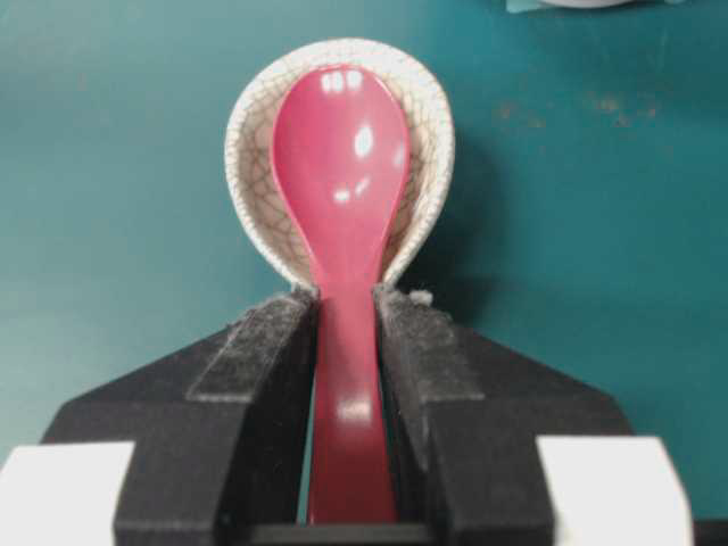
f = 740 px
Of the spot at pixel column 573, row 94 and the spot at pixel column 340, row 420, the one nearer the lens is the spot at pixel column 340, row 420.
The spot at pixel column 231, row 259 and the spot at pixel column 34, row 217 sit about 69 millimeters from each other.
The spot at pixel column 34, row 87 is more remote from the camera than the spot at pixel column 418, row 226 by 79 millimeters.
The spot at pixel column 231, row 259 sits 218 millimeters from the camera.
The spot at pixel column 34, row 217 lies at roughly 235 millimeters from the camera.
